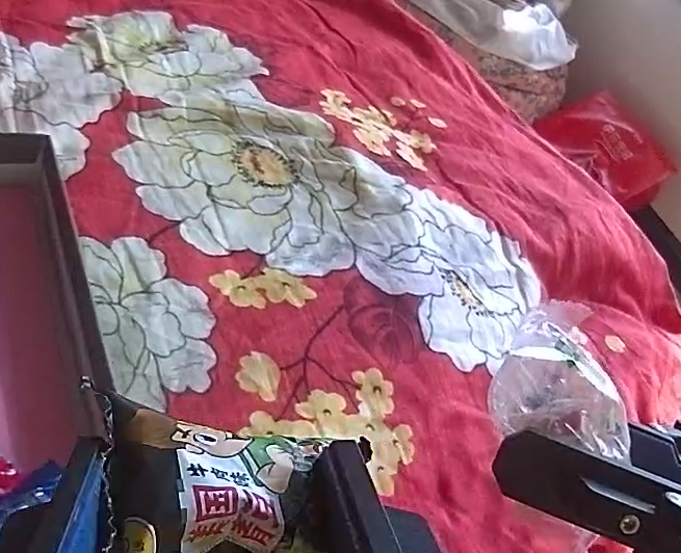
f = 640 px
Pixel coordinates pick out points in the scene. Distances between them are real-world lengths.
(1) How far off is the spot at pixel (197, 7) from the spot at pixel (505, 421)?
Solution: 18.9 in.
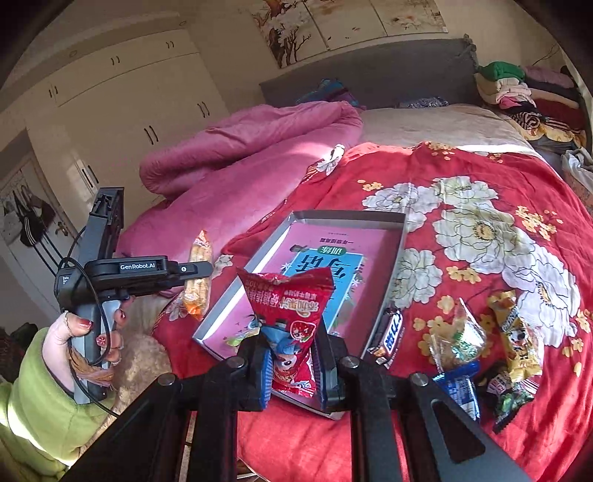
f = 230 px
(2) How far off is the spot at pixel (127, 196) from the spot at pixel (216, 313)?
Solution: 84.1 in.
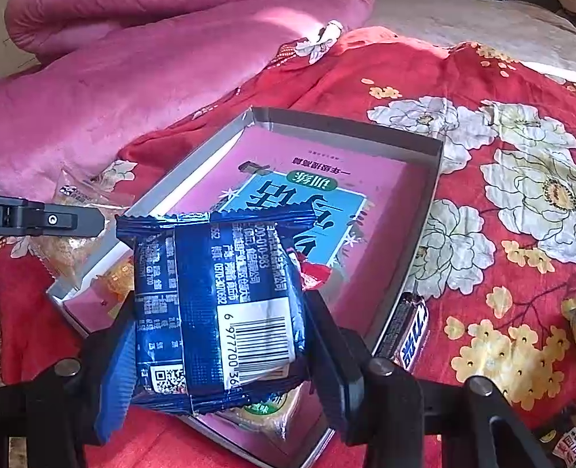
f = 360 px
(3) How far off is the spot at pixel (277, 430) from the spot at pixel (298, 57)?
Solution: 22.0 in.
